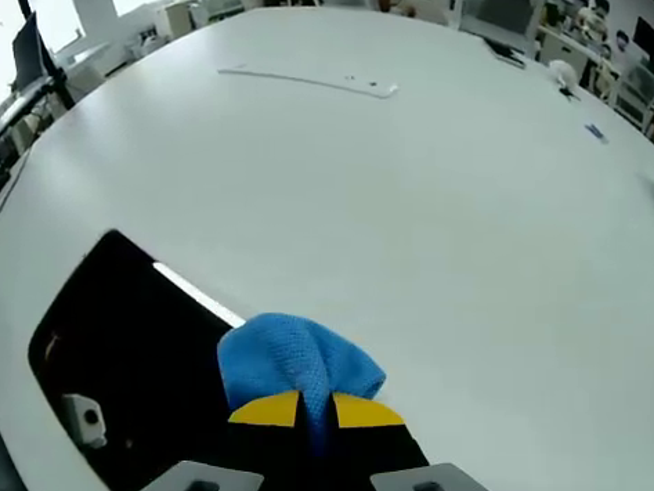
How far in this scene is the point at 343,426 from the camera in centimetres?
8.1

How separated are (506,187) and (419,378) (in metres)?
0.20

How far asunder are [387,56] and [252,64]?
234 mm

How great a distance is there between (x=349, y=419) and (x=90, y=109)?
2.368 feet

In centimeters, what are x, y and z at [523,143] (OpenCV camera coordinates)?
(24.8, -13.1, 29.0)

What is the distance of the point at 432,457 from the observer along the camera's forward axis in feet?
0.42

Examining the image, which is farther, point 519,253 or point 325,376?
point 519,253

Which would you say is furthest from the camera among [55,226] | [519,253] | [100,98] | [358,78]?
[100,98]

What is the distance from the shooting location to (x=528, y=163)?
268 mm

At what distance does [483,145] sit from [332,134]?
0.550ft

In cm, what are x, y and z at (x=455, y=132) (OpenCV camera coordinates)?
(14.7, -12.9, 29.1)

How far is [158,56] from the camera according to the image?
0.58 meters

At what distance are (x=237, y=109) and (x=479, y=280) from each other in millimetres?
323

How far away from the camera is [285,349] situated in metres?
0.12

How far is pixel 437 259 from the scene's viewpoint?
7.88 inches

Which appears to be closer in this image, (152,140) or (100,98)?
(152,140)

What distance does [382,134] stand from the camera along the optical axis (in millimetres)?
284

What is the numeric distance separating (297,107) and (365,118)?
82 mm

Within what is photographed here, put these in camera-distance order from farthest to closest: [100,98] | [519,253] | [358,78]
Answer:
1. [100,98]
2. [358,78]
3. [519,253]

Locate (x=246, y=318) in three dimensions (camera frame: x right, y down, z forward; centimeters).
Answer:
(-5.1, 4.7, 17.7)

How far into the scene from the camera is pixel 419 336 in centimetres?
17.0

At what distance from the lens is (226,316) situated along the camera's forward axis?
0.566ft
